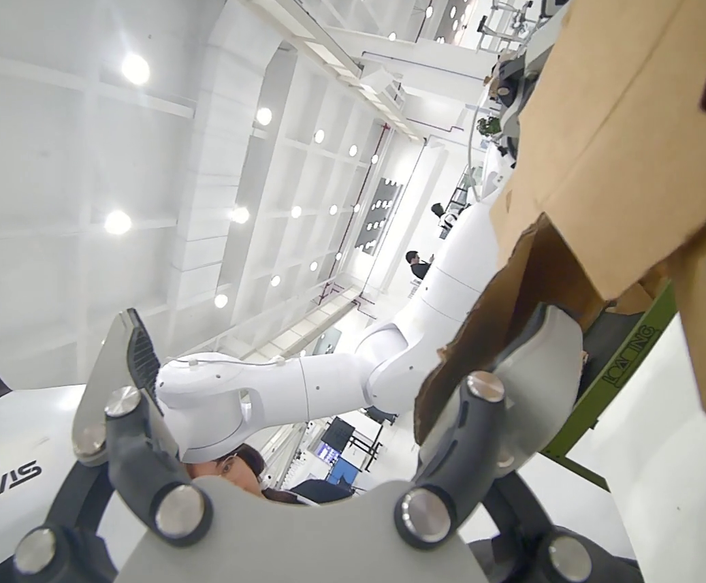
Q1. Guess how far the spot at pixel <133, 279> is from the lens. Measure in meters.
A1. 3.71 m.

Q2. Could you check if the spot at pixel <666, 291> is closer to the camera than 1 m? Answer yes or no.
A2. Yes.

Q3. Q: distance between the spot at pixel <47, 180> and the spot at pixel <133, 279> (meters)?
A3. 1.41 m.

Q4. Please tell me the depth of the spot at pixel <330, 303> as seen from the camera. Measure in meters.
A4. 6.25 m.

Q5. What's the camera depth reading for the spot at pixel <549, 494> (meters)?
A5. 1.36 m.

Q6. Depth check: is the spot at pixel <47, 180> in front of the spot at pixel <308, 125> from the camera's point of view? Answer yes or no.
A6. Yes.

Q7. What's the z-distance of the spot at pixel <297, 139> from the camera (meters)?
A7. 4.56 m.

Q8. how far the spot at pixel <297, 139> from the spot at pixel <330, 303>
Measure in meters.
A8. 2.96 m.

